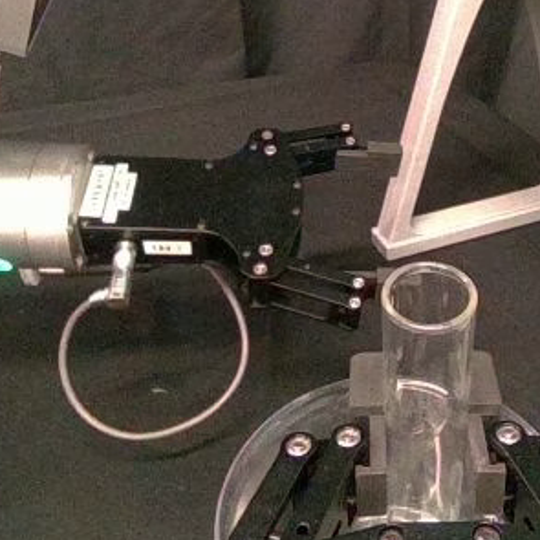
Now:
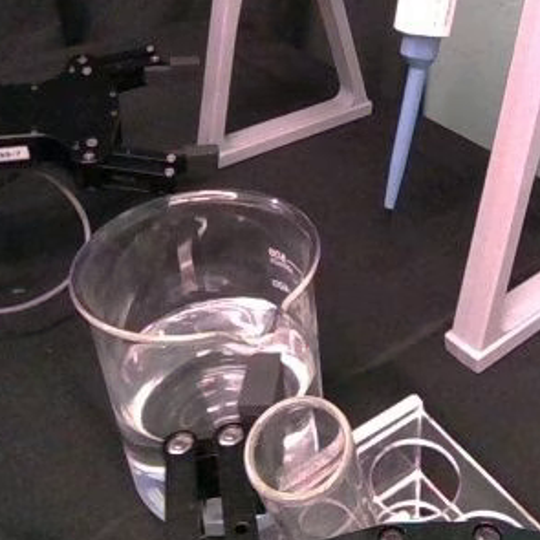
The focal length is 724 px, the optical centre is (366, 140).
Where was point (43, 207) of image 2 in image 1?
[198, 285]
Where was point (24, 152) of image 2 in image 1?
[186, 248]
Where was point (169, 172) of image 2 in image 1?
[354, 303]
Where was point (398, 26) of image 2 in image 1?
out of view
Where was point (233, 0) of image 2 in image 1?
[446, 69]
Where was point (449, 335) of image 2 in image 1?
out of view
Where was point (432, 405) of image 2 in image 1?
out of view
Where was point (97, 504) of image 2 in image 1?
out of view
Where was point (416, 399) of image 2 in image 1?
out of view
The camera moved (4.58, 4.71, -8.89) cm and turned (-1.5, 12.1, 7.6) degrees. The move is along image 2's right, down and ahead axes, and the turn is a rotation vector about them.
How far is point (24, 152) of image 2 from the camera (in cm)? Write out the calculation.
In image 1: (186, 248)
Lens distortion: small
With the camera's turn undone = (186, 248) rotated by (1.5, -12.1, -7.6) degrees = (30, 271)
Shift in y = 271 - 152 = 119 px
Pixels from centre = 271 - 140 = 131 px
Depth = (focal length * move down - pixels from centre * move ahead) / shift = (724 * 4.71 - 131 * (-8.89)) / 119 = (3410.04 - (-1164.59)) / 119 = 4574.63 / 119 = 38.4 cm
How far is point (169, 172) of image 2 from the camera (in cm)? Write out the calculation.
In image 1: (354, 303)
Lens distortion: small
With the camera's turn undone = (354, 303) rotated by (1.5, -12.1, -7.6) degrees = (220, 297)
Shift in y = 297 - 172 = 125 px
Pixels from centre = 297 - 140 = 157 px
Depth = (focal length * move down - pixels from centre * move ahead) / shift = (724 * 4.71 - 157 * (-8.89)) / 125 = (3410.04 - (-1395.73)) / 125 = 4805.77 / 125 = 38.4 cm
